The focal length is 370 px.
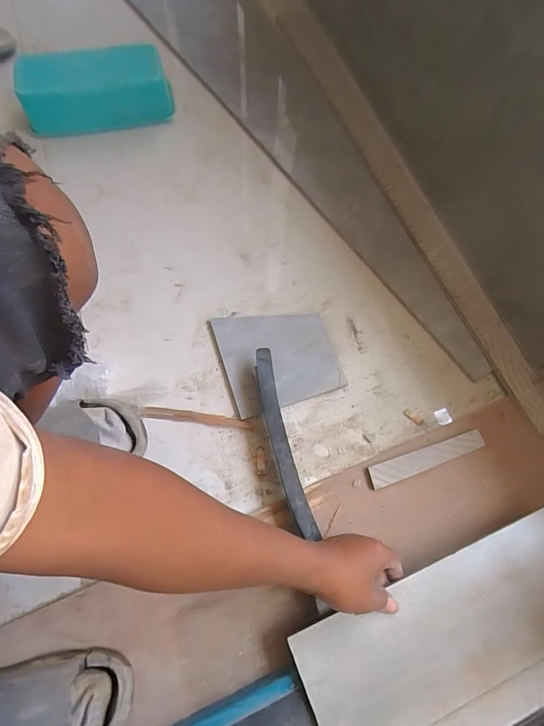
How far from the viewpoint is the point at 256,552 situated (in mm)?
299

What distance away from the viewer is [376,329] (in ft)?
1.845

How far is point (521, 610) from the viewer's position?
40.6 cm

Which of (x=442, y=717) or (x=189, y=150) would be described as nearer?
(x=442, y=717)

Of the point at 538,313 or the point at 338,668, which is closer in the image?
the point at 338,668

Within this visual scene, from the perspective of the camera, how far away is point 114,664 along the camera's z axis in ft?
1.296

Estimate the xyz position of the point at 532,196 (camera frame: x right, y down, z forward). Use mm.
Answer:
(338, -216, 487)

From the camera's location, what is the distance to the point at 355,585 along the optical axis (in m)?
0.349

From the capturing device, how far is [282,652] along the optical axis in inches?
16.54

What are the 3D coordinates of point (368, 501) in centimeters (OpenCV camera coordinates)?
(12.2, 17.6, 47.6)

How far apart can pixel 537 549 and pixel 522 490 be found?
0.269 feet

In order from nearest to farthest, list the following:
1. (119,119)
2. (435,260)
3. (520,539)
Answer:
(520,539) < (435,260) < (119,119)

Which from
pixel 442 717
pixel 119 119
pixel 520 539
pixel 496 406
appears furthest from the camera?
pixel 119 119

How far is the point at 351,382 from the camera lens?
0.538m

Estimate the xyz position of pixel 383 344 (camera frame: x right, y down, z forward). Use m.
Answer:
(0.165, -0.027, 0.556)

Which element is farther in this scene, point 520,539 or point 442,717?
point 520,539

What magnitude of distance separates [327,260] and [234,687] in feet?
1.864

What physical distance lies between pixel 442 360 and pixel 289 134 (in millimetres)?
488

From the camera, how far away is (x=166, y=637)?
42.1cm

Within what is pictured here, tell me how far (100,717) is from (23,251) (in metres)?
0.453

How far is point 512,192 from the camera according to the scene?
51.9 centimetres

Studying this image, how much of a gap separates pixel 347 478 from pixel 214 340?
26.8 cm

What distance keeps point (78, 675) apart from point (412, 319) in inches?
23.31
